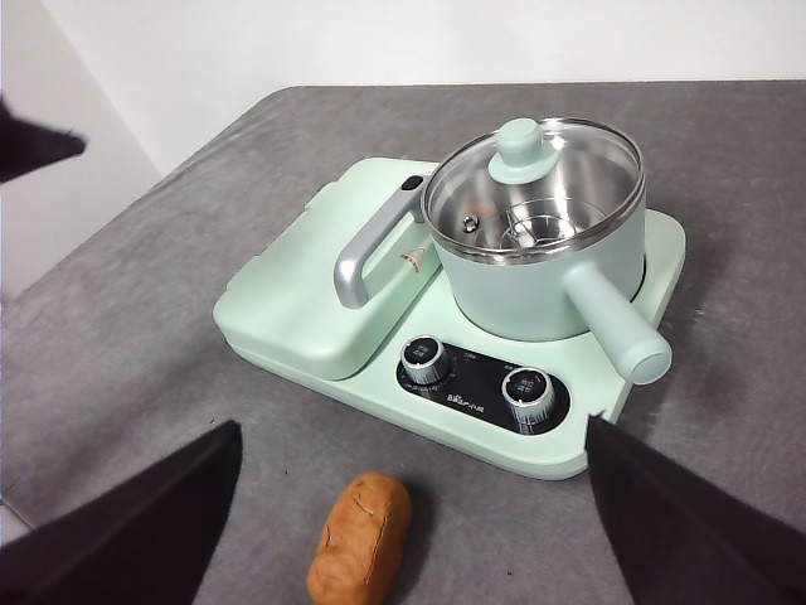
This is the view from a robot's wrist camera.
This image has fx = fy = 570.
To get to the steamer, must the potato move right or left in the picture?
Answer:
Right.
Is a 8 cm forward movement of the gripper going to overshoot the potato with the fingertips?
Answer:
No.
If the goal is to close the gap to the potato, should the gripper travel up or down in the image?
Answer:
Down.
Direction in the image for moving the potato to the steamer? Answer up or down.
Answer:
Up.
